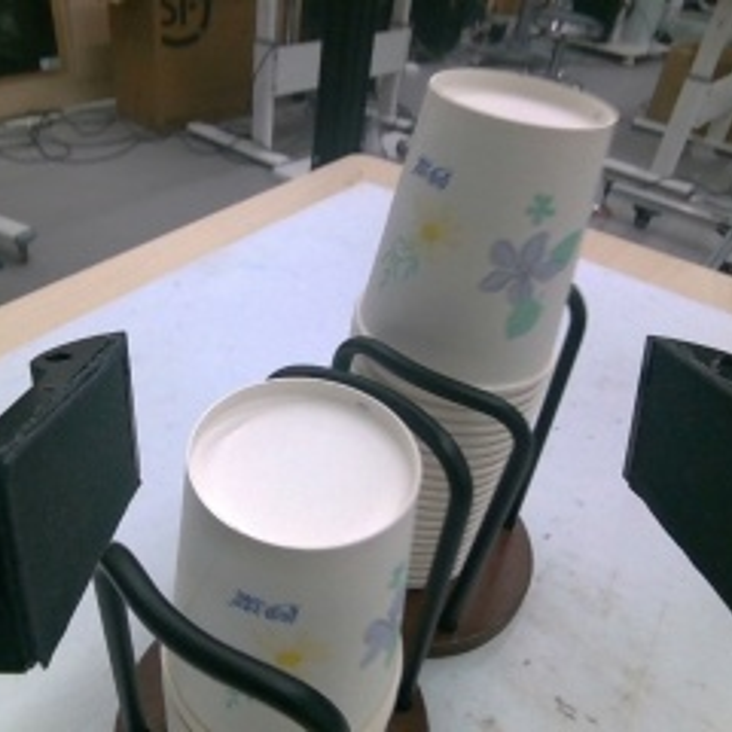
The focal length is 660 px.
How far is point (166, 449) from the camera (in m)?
0.339
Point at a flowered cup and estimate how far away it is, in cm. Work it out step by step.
Position in the image: (495, 190)
Opposite edges: (442, 371), (536, 78)
Size in pixels = √((536 − 442)² + (371 − 78)²) = 308 px
Actual size ≈ 9.0 cm
Depth = focal length × actual size ÷ size in pixels = 660 × 9.0 ÷ 308 = 19.3 cm
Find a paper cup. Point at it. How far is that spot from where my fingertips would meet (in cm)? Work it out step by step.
Where the fingertips would meet: at (379, 409), depth ≈ 11.4 cm
Paper cup: at (303, 449), depth ≈ 16.3 cm
Ahead = object depth − fingertip depth = 16.3 − 11.4 = 4.9 cm
Right of the fingertips ≈ -1.5 cm
Down from the fingertips ≈ 1.3 cm
Straight-line distance = √(ahead² + right² + down²) = √(4.9² + (-1.5)² + 1.3²) = 5.3 cm
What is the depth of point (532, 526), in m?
0.321
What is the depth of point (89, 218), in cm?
192.4
